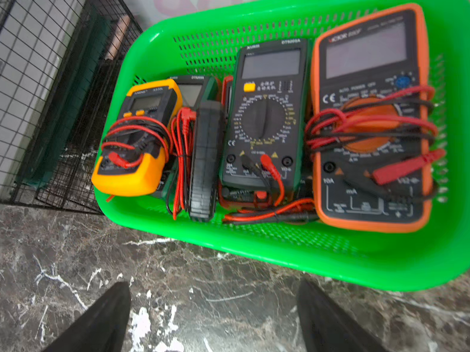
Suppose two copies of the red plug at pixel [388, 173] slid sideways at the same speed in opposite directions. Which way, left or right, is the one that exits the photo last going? Left.
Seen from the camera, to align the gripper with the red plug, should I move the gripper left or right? Right.
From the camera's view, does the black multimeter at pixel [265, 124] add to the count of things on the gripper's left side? No.
